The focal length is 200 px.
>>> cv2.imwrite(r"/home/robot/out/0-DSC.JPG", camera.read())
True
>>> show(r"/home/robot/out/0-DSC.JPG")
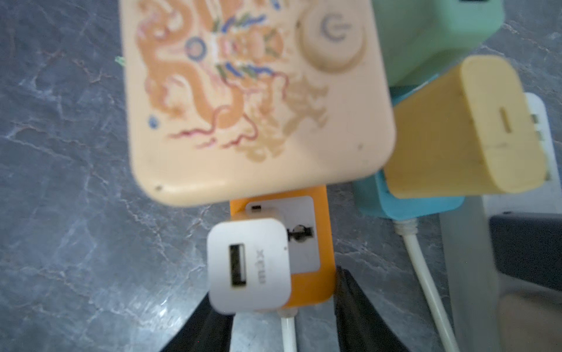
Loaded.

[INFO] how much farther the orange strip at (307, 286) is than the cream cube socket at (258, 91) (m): 0.04
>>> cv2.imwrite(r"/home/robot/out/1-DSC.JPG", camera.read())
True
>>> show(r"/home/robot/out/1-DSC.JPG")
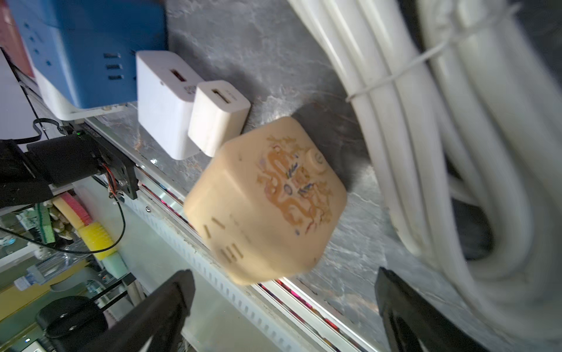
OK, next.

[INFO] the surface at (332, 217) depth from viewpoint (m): 0.09
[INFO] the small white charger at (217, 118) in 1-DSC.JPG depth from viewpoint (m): 0.11
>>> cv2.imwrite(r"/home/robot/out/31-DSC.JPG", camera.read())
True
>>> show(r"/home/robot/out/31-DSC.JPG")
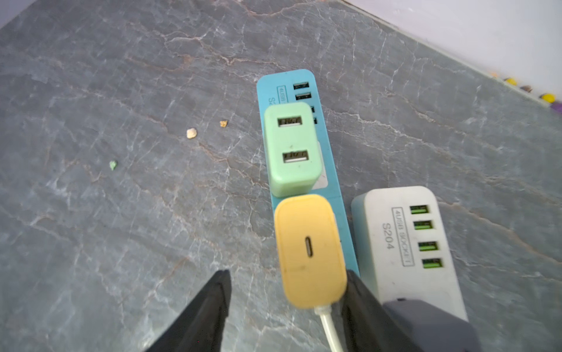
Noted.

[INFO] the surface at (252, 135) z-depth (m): 0.18
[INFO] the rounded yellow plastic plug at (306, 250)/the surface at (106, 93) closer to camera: rounded yellow plastic plug at (306, 250)
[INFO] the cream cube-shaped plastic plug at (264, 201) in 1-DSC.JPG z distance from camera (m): 0.07
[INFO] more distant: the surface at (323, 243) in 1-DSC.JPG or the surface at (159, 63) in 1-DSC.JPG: surface at (159, 63) in 1-DSC.JPG
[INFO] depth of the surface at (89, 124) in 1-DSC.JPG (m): 0.29
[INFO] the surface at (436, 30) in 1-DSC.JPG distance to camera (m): 0.06
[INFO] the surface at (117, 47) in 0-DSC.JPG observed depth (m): 0.13
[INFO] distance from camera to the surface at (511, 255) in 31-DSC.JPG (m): 0.15
